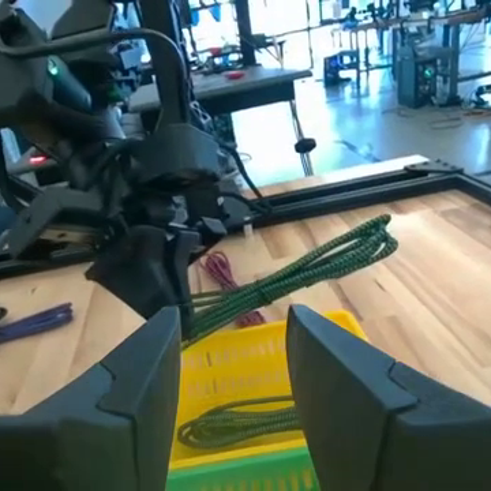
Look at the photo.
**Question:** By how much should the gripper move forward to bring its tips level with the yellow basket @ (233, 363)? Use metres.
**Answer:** roughly 0.193 m

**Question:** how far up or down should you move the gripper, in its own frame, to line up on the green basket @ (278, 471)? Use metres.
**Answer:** down: 0.138 m

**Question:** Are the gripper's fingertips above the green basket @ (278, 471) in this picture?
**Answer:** yes

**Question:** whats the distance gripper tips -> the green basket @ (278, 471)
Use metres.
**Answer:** roughly 0.164 m

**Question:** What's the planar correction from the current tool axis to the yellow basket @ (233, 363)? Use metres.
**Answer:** right: 0.019 m, down: 0.148 m

